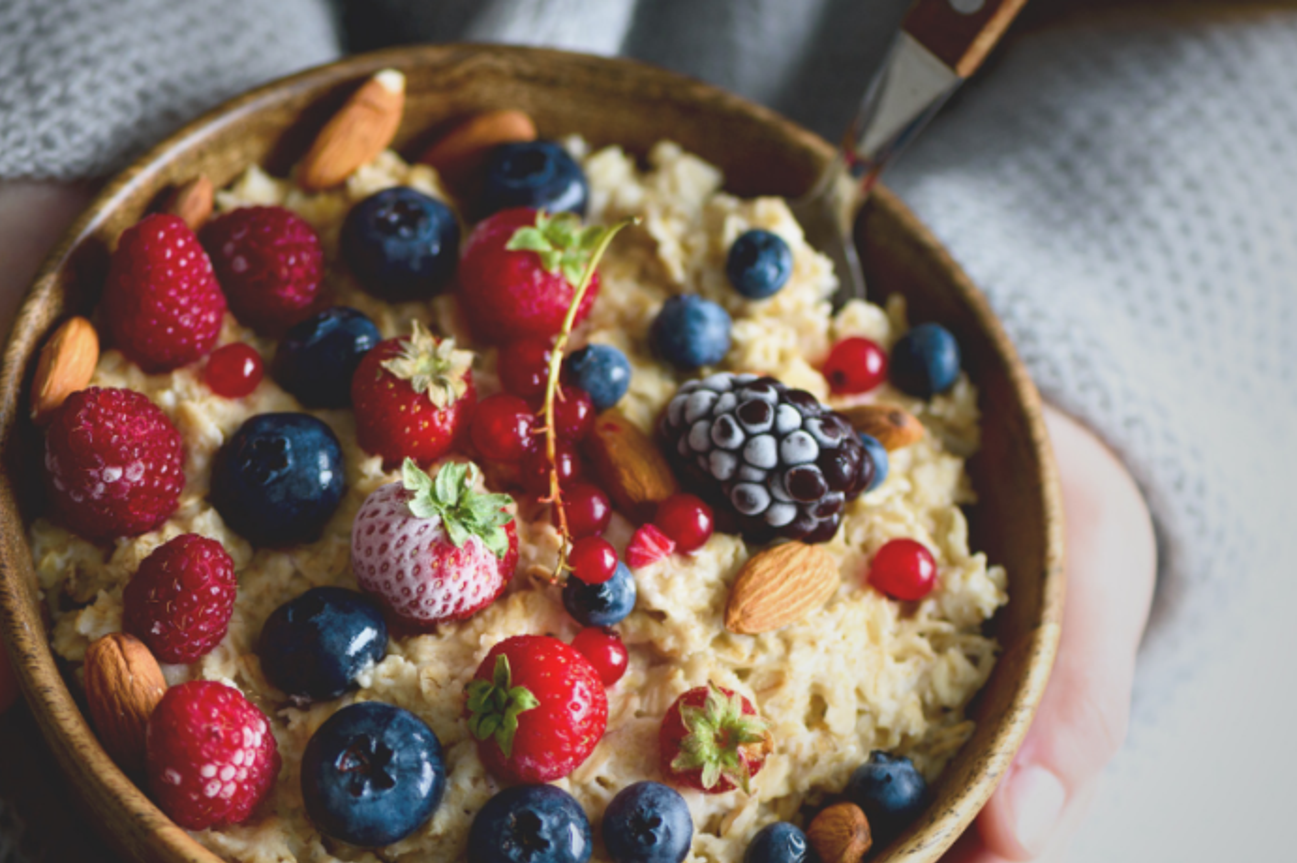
Question: Q: distance between the raspberry at (162, 295) and the blackberry at (764, 456) (cm)? Just the number.
Answer: 8.6

Question: Would a 1 cm slot accommodate the strawberry at (434, 545) widthwise?
Answer: No

Question: With the gripper opened to 3 cm, will the raspberry at (162, 295) fit between the fingers?
Answer: Yes

Question: Exceeds 1 cm in width: the blackberry at (764, 456)?
Answer: Yes

Question: Tell me the distance from the viewpoint to the raspberry at (162, 295). [cm] Just the number.
Answer: 20.8

Question: Give me the width of the blueberry at (372, 775), please. [cm] Just the number.
Answer: 1.8

